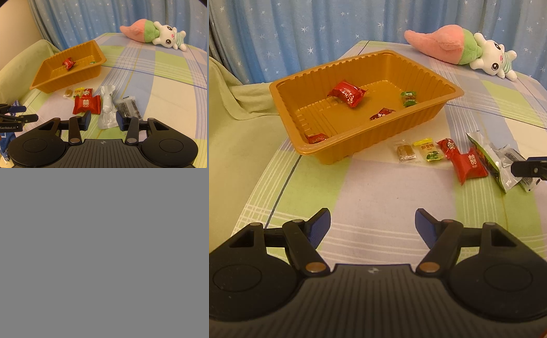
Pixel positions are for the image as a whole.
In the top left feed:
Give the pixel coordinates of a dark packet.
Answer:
[129,107]

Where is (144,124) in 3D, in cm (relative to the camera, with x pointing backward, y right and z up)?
(-8.2, 3.9, -3.3)

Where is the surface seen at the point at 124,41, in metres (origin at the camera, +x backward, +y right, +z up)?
(-0.488, 0.121, 0.273)

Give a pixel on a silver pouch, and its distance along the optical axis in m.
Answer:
(107, 110), 0.207 m

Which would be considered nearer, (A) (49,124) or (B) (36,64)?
(A) (49,124)

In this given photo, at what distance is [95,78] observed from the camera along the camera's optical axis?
31.6 centimetres

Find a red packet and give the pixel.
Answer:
(88, 104)

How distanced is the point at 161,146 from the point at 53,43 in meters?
1.46

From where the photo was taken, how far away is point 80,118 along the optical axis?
0.309 ft

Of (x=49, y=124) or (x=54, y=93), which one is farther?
(x=54, y=93)

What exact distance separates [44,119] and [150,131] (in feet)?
0.93

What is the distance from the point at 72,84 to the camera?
31.7 cm

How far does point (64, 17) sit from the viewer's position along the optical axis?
0.78 metres

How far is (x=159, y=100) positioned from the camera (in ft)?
0.70

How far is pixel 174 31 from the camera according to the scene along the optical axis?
31.3 cm

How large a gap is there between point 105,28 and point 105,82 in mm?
647

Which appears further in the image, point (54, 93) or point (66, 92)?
point (54, 93)

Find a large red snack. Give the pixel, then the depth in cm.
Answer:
(68, 63), 37.5 cm

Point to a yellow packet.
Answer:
(77, 94)

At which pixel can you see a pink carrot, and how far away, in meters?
(155, 34), 0.358 meters

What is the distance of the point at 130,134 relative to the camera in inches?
2.54

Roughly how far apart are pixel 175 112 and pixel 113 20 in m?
0.74

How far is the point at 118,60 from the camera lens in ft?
1.19
